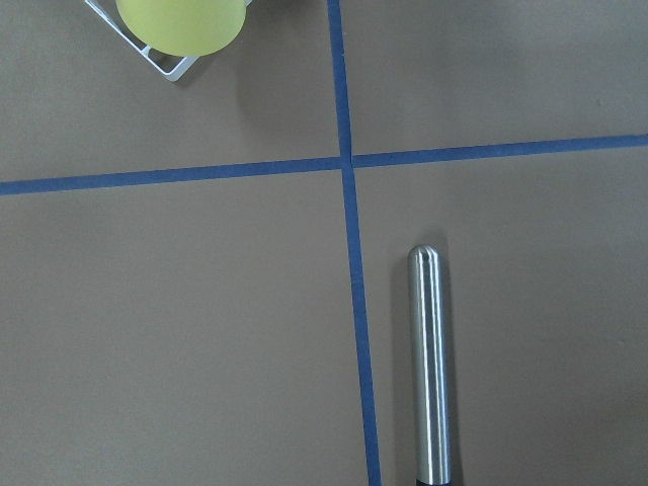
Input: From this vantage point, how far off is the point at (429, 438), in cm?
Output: 35.3 centimeters
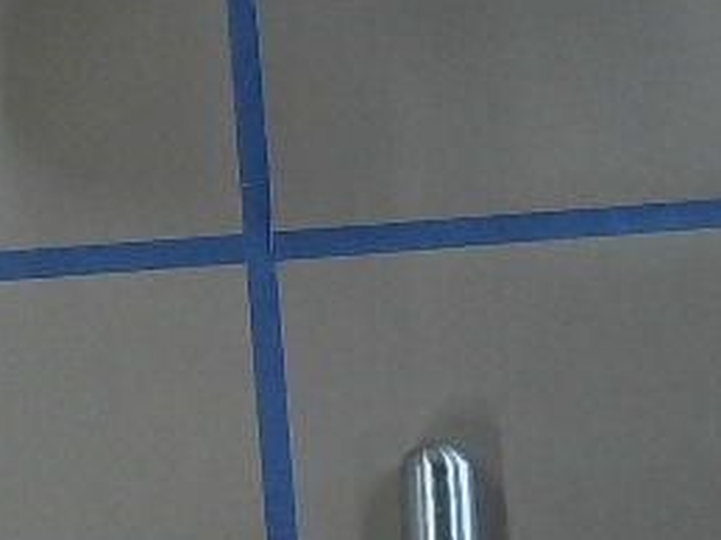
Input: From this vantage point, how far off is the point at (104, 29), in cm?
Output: 44.0 centimeters
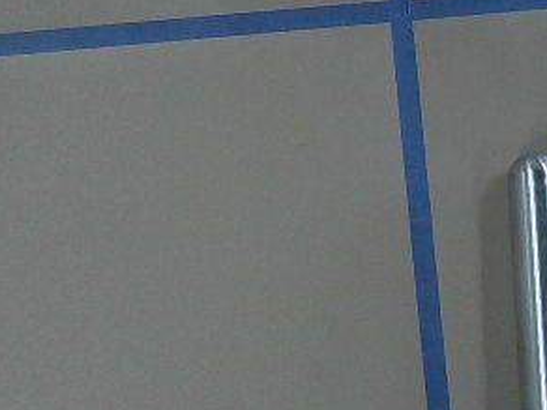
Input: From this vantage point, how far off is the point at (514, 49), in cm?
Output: 37.5 centimeters
